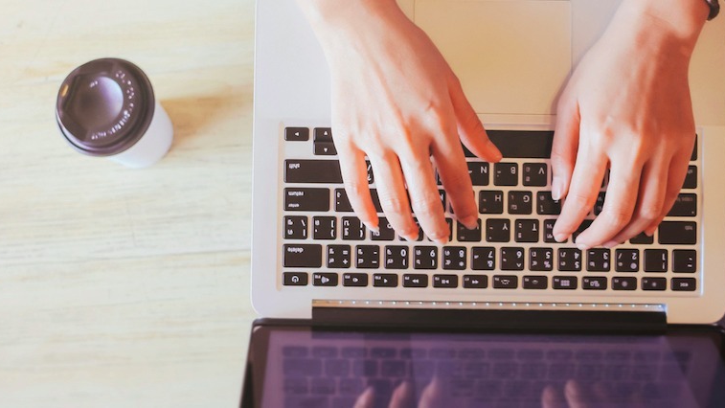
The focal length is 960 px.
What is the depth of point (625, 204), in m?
0.62
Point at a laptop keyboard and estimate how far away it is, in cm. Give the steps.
Position in the image: (482, 249)
Opposite edges: (283, 215), (699, 249)
Size in pixels = √((699 - 283)² + (249 - 215)²) = 417 px
Real size ≈ 28.5 cm
Depth = focal length × real size / size in pixels = 960 × 28.5 / 417 = 65.6 cm
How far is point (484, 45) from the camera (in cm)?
67.1
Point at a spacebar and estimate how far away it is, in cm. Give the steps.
Position in the image: (521, 143)
Opposite edges: (464, 148), (553, 143)
Size in pixels = √((553 - 464)² + (148 - 143)²) = 89 px
Real size ≈ 6.1 cm
Depth = focal length × real size / size in pixels = 960 × 6.1 / 89 = 65.8 cm
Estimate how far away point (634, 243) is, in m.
0.66
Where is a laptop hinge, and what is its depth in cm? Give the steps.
Position in the image: (490, 315)
Opposite edges: (311, 312), (667, 320)
Size in pixels = √((667 - 311)² + (320 - 312)²) = 356 px
Real size ≈ 24.5 cm
Depth = focal length × real size / size in pixels = 960 × 24.5 / 356 = 66.1 cm
